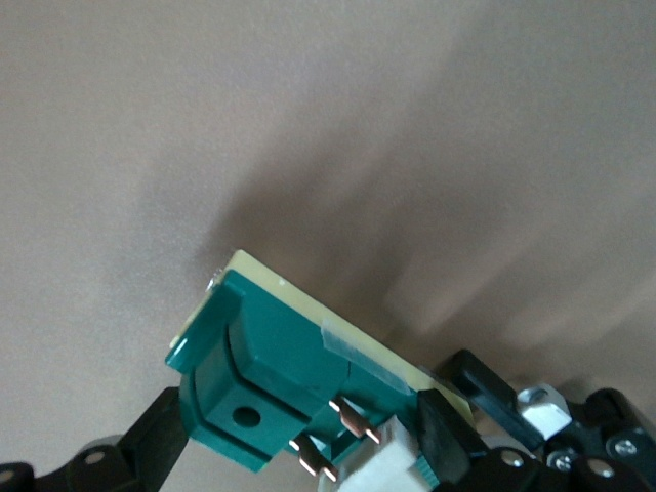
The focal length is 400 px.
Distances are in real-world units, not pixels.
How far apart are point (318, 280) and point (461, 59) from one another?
0.291 ft

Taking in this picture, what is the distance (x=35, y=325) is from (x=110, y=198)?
72mm

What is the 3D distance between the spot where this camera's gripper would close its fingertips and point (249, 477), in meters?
0.071

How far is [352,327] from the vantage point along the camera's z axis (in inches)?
6.11

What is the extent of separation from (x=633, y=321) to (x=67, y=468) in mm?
194

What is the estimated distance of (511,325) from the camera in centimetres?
15.6

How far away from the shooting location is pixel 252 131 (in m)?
0.131

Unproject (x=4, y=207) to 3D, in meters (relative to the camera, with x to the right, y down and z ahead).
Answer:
(-0.121, -0.015, 0.146)

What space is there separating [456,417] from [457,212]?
0.067 meters

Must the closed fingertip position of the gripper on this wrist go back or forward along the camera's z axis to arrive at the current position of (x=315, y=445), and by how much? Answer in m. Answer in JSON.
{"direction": "back", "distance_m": 0.023}

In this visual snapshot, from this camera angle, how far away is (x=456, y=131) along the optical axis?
0.128m

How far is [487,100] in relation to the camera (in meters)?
0.124

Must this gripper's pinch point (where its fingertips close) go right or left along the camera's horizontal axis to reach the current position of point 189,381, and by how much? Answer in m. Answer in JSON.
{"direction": "left", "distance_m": 0.036}

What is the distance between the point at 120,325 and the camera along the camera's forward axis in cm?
16.4

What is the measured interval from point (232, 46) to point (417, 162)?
0.227 ft

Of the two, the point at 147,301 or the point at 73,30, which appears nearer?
the point at 73,30

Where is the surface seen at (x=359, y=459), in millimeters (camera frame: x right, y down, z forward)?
(10, 71, 133)

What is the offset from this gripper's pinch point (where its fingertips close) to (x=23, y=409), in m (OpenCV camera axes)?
(-0.135, 0.017, 0.023)

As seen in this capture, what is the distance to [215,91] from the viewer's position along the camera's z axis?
12.7 cm

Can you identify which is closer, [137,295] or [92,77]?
[92,77]

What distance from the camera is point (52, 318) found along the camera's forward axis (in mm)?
165

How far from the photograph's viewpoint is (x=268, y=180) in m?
0.138

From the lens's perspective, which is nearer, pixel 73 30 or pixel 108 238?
pixel 73 30

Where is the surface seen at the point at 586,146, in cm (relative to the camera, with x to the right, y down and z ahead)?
(8.4, -3.3, 12.8)

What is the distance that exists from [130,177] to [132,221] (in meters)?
0.017
